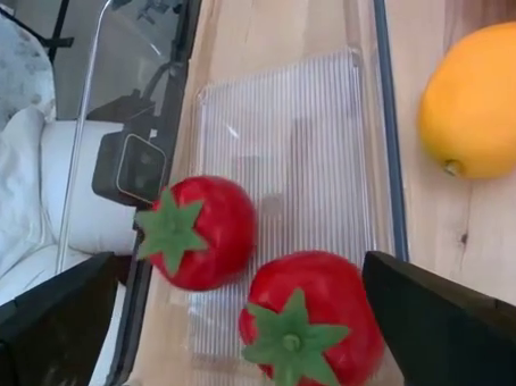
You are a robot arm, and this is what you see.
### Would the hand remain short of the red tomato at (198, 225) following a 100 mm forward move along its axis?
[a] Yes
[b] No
b

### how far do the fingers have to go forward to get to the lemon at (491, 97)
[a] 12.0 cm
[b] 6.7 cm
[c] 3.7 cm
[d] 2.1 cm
b

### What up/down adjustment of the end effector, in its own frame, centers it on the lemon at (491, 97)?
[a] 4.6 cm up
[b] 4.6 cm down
a

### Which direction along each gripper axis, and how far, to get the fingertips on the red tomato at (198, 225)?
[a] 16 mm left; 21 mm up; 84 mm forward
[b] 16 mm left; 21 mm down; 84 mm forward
b

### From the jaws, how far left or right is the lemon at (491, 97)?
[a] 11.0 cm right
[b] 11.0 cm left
a

